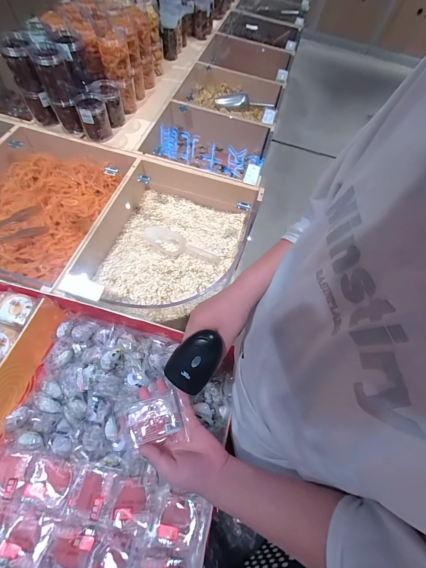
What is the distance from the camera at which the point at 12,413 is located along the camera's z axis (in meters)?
0.492

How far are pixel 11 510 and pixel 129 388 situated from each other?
0.271m

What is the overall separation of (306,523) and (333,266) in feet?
1.047

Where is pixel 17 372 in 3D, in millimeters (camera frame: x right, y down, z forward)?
(-389, 177, 501)

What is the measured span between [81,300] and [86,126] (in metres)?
0.569

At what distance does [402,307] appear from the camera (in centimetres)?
18.7

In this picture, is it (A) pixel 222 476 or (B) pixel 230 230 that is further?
(B) pixel 230 230

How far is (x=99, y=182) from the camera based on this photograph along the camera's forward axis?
0.821 meters

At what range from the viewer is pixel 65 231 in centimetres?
75.0

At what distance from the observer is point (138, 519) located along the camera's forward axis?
450 millimetres

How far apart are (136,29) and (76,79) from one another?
27.6cm

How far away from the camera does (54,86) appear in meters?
0.726

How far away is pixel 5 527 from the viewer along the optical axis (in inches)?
17.33

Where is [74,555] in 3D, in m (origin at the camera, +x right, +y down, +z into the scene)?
(-0.236, 0.461, 0.428)

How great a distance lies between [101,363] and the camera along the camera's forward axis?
53.2cm

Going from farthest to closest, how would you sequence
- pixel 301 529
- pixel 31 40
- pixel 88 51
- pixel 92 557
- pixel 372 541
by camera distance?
pixel 88 51 > pixel 31 40 > pixel 92 557 > pixel 301 529 > pixel 372 541

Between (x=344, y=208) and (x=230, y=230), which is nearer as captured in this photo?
(x=344, y=208)

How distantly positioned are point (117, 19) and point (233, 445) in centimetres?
119.9

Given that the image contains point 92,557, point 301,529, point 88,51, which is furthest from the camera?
point 88,51

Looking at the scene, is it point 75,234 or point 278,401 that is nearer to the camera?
point 278,401

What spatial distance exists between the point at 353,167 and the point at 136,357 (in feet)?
1.748

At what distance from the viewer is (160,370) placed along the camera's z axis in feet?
1.750

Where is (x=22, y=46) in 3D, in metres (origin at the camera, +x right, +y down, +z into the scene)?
(-0.495, -0.615, 0.654)
